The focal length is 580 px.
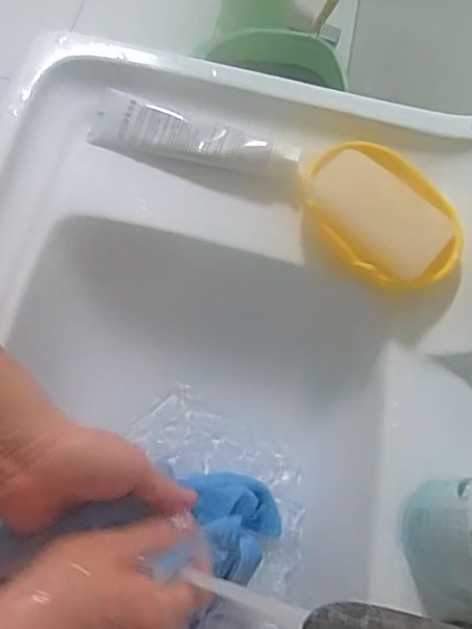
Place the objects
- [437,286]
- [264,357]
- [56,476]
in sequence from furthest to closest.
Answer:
[264,357] > [437,286] > [56,476]

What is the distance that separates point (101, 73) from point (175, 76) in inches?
2.61

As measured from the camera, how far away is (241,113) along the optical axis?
0.490 metres

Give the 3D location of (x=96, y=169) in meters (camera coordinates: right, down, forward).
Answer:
(-0.122, -0.128, 0.483)

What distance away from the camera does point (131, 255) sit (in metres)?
0.484

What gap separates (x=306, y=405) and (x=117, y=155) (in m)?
0.269

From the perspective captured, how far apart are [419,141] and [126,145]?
9.76 inches

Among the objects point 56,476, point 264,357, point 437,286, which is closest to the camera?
point 56,476

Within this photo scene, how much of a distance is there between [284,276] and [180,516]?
20.3cm

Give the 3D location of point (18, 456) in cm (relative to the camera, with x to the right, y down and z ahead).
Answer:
(-12.3, 7.9, 32.3)

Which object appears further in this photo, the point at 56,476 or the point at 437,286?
the point at 437,286

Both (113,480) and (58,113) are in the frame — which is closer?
(113,480)

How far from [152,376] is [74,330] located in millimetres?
82

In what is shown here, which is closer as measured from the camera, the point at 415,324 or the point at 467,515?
the point at 467,515

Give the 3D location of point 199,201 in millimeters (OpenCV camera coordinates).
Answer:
(-33, -98, 487)

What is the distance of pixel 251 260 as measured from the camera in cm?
48.5

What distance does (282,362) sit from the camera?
513 millimetres

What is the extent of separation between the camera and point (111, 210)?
47.7 centimetres

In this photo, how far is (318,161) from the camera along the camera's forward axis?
0.473m

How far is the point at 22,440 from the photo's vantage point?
12.65 inches

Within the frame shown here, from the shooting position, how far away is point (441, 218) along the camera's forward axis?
1.504 ft

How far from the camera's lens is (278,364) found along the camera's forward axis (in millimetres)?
515

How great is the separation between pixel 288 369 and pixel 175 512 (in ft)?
0.578
